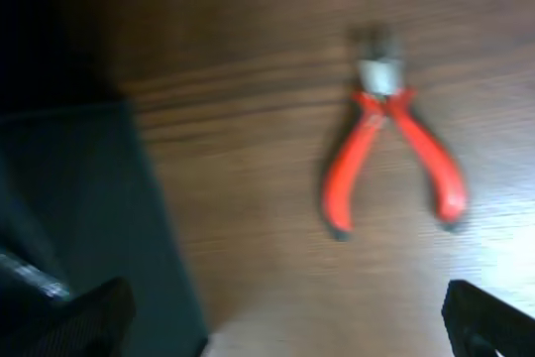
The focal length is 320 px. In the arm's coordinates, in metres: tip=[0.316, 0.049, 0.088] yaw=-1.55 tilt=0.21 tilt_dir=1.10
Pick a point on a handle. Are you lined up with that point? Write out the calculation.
Handle: pixel (345, 168)
Spot straight below the gripper: (321, 183)
Offset right in the picture ≈ 0.013 m
Offset up in the picture ≈ 0.014 m
Picture right, in the arm's axes = (cos(yaw), sin(yaw)) = (cos(-1.55), sin(-1.55)) = (0.021, -1.000)
Picture up, in the arm's axes = (-sin(yaw), cos(yaw)) = (1.000, 0.021)
Move = offset right * picture right + offset up * picture up = 0.013 * (0.021, -1.000) + 0.014 * (1.000, 0.021) = (0.014, -0.013) m
Goal = tip + move = (0.316, 0.049) + (0.014, -0.013) = (0.330, 0.036) m
Distance to move = sqrt(0.014^2 + (-0.013)^2) = 0.019 m
Lined up (within 0.02 m)? 0.019 < 0.02, so yes
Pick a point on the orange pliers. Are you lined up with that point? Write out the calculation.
Orange pliers: pixel (382, 98)
Spot straight below the gripper: (321, 183)
Offset right in the picture ≈ 0.029 m
Offset up in the picture ≈ 0.049 m
Picture right, in the arm's axes = (cos(yaw), sin(yaw)) = (cos(-1.55), sin(-1.55)) = (0.021, -1.000)
Picture up, in the arm's axes = (-sin(yaw), cos(yaw)) = (1.000, 0.021)
Move = offset right * picture right + offset up * picture up = 0.029 * (0.021, -1.000) + 0.049 * (1.000, 0.021) = (0.050, -0.028) m
Goal = tip + move = (0.316, 0.049) + (0.050, -0.028) = (0.366, 0.021) m
Distance to move = sqrt(0.050^2 + (-0.028)^2) = 0.057 m
Lined up (within 0.02 m)? 0.057 >= 0.02, so no
